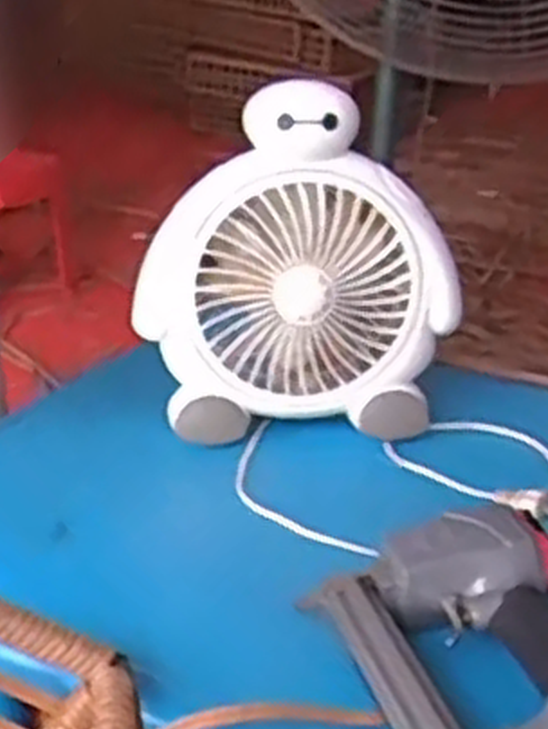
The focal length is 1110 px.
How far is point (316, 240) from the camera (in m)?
0.865
